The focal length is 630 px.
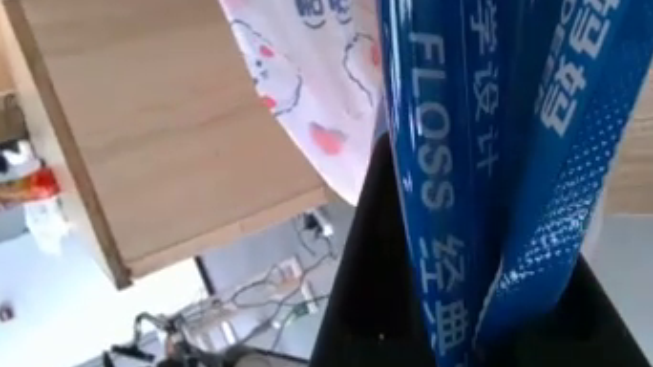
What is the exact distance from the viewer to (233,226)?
2.555 feet

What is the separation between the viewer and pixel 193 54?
29.75 inches

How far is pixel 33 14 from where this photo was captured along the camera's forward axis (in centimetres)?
68.2

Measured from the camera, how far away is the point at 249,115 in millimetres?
784

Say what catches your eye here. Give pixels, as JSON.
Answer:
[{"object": "packet", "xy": [533, 50]}]

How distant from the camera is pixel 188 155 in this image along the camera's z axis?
753 mm

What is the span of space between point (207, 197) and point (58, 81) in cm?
20.4

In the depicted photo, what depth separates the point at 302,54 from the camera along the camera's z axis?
49.7 cm

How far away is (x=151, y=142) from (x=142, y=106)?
4.2 cm

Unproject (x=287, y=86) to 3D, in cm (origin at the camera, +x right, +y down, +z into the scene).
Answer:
(-2.9, -7.5, 48.7)

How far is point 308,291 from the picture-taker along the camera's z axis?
307.3cm

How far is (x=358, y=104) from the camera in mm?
493

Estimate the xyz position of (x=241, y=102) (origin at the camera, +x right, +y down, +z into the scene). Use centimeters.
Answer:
(-10.3, -10.0, 78.0)
